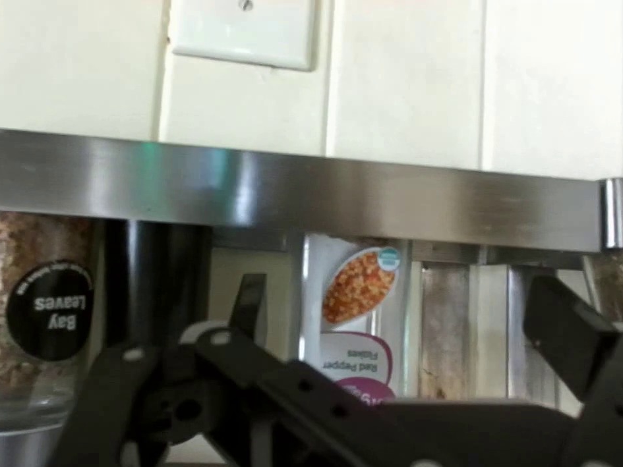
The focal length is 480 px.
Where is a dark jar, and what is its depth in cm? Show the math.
Position in the image: (157, 283)
Endpoints: (106, 284), (208, 286)
Apparent size = √((208 - 106)² + (286 - 284)²) = 102 px
Physical size ≈ 3.5 cm
Depth = focal length × physical size / apparent size = 480 × 3.5 / 102 = 16.5 cm
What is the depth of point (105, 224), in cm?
16.2
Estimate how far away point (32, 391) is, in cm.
14.1
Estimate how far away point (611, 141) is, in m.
0.256
